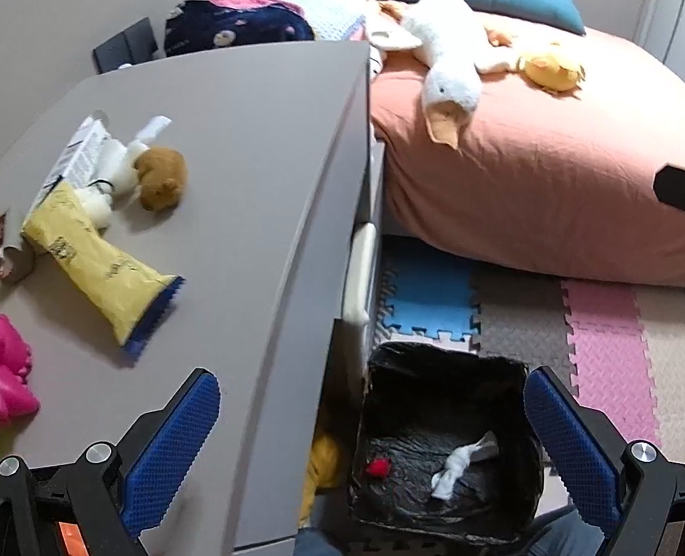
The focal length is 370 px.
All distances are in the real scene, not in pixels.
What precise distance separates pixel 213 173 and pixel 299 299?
0.111m

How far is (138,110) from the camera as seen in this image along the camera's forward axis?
32.9cm

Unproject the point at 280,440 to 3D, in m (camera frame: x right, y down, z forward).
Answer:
(-0.036, 0.092, 0.196)

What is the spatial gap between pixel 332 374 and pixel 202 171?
522 millimetres

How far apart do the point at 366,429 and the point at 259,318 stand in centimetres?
62.3

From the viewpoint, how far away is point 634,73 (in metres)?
1.052

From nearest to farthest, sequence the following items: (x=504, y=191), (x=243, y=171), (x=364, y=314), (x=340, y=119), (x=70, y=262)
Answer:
(x=70, y=262), (x=243, y=171), (x=340, y=119), (x=364, y=314), (x=504, y=191)

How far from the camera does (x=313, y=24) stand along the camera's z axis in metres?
0.783

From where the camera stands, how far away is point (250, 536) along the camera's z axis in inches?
5.81

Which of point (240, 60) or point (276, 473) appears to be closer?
point (276, 473)

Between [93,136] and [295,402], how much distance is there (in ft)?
0.942

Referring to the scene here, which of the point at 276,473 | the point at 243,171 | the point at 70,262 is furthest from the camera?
the point at 243,171

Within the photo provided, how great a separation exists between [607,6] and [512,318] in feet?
9.632

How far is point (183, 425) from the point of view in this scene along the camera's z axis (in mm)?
89

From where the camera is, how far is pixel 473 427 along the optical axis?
0.783m

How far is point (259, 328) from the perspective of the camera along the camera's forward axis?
172 millimetres

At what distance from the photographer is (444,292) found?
1049mm

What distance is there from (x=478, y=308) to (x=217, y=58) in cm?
88.8

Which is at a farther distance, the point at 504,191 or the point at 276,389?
the point at 504,191

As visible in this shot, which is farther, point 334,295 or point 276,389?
point 334,295

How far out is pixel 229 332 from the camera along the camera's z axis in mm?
171

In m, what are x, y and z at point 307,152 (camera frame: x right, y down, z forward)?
(-0.025, -0.087, 0.251)

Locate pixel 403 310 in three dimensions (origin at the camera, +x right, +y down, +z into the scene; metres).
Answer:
(0.167, 0.091, 1.026)
